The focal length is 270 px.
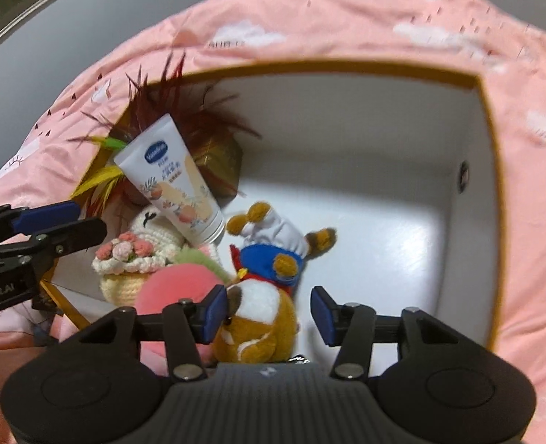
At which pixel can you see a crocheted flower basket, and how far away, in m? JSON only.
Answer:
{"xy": [131, 260], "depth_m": 0.194}

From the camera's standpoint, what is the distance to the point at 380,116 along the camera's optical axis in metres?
0.18

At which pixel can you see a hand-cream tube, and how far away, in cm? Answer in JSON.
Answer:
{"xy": [172, 181], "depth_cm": 21.5}

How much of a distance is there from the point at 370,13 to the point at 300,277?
471 mm

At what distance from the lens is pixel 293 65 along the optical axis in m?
0.17

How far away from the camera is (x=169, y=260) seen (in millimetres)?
217

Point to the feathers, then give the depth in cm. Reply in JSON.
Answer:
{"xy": [186, 126], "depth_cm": 23.5}

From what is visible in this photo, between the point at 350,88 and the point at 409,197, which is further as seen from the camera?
the point at 409,197

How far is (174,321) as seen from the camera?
0.270 feet

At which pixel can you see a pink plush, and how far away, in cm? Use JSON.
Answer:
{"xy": [179, 288], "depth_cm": 18.0}

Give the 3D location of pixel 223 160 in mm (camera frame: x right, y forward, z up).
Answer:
(-47, 257, 59)

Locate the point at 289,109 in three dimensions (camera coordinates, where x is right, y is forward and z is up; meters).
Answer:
(0.014, 0.216, 0.093)

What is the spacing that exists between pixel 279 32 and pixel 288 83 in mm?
299

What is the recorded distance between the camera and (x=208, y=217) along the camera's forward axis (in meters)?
0.25

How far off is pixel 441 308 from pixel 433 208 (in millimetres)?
86

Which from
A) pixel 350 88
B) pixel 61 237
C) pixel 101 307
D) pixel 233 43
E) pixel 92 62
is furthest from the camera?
pixel 92 62

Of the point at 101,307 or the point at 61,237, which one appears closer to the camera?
the point at 61,237

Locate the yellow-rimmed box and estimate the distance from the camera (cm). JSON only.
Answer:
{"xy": [489, 134], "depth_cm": 10.5}

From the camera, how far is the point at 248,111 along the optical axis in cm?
23.4

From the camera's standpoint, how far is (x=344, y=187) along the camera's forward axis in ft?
0.80

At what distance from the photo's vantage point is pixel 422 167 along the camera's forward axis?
0.706 feet

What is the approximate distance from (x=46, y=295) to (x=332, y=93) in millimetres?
332
